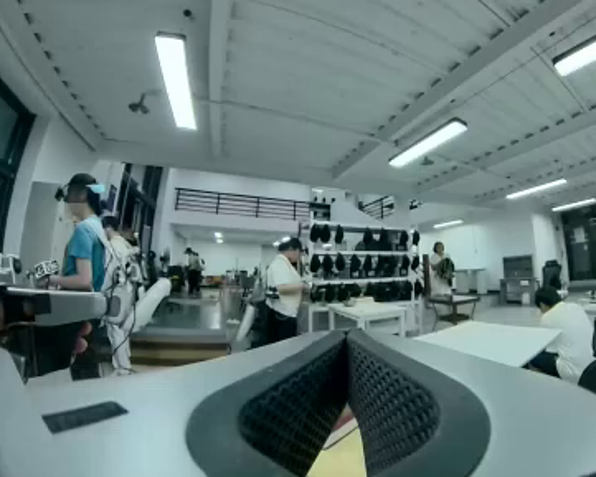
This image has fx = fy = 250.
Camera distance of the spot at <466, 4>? 1.0 meters
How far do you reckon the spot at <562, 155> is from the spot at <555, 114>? 1.5 meters
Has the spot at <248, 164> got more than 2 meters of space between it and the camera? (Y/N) Y
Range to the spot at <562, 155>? 2.6 meters
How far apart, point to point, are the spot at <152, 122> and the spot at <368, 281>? 3.7 meters
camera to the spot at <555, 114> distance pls 1.8 meters
